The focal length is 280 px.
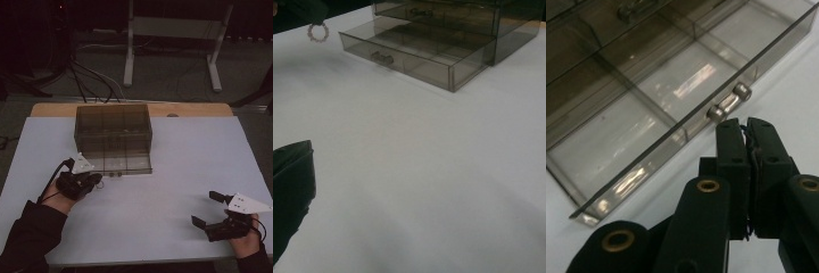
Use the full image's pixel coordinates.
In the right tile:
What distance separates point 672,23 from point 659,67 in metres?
0.05

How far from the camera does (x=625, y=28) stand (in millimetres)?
192

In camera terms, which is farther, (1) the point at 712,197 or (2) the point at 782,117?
(2) the point at 782,117

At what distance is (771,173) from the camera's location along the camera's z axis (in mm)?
75

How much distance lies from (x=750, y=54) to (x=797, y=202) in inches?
7.14

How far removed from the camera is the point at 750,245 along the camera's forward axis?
0.16 m

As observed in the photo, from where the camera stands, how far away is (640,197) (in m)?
0.18

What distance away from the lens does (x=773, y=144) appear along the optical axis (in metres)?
0.08

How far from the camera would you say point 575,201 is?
0.597ft

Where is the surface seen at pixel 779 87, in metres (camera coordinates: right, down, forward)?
(0.075, -0.038, 0.204)

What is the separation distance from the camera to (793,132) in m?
0.18

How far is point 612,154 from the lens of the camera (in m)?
0.19

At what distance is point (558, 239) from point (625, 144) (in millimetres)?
69

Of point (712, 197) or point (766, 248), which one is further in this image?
point (766, 248)

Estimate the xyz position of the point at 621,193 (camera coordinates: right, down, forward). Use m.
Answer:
(-0.036, 0.034, 0.170)

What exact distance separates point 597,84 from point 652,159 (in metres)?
0.09

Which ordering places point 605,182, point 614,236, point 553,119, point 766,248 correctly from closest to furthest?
point 614,236, point 766,248, point 605,182, point 553,119
